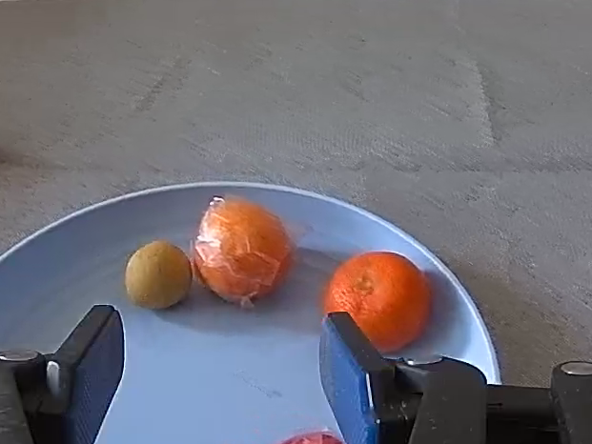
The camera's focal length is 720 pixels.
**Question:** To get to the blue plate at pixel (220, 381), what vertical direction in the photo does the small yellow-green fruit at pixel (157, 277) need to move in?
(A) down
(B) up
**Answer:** A

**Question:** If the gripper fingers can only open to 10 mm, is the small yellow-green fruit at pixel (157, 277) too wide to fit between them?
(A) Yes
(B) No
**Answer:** A

